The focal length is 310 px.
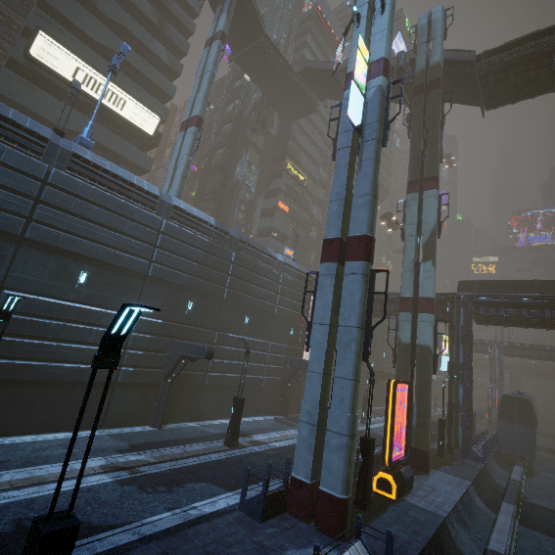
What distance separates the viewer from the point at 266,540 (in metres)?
9.50

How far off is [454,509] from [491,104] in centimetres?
2910

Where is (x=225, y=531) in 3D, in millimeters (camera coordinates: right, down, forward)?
(-1508, 7478, 9618)

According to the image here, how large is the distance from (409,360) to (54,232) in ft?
69.0

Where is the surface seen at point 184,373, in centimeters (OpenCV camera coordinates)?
(-590, 608, 2048)

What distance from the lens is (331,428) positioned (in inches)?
432

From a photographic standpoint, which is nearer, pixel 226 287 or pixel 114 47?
pixel 226 287

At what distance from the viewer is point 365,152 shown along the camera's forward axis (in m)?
13.3

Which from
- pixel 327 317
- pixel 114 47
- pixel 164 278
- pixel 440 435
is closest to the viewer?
pixel 327 317

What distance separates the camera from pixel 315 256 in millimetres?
59011

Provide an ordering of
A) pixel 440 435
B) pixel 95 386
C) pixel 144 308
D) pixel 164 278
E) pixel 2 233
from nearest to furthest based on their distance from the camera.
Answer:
pixel 144 308
pixel 2 233
pixel 95 386
pixel 164 278
pixel 440 435

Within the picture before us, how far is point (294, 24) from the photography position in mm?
51863

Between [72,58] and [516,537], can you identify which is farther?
[72,58]

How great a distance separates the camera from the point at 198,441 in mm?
17309

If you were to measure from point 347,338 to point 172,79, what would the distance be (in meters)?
36.3

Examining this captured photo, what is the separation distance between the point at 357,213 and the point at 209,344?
1447 cm

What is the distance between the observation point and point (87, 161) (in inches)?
654

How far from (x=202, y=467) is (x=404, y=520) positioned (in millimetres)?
8346

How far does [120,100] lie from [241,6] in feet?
57.2

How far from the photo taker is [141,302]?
18530mm

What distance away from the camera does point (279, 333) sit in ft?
92.6

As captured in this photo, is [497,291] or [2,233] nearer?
[2,233]

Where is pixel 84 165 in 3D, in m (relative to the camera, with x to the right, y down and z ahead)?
(-10.05, -5.86, 16.42)
